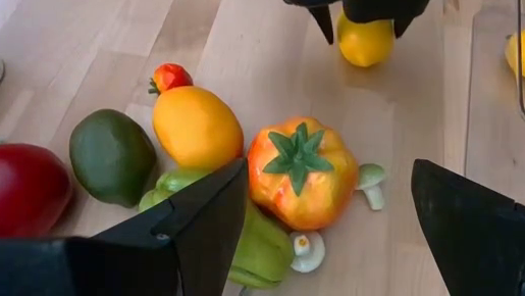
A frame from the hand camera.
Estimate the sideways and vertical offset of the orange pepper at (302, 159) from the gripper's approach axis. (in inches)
0.4 inches left, 1.8 inches down.
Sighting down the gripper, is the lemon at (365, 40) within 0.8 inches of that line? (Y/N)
N.
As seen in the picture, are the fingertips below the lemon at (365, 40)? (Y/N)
Y.
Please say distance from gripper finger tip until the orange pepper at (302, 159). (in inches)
4.2 inches.
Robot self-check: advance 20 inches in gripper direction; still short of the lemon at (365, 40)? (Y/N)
N.
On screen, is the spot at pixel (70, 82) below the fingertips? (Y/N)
N.
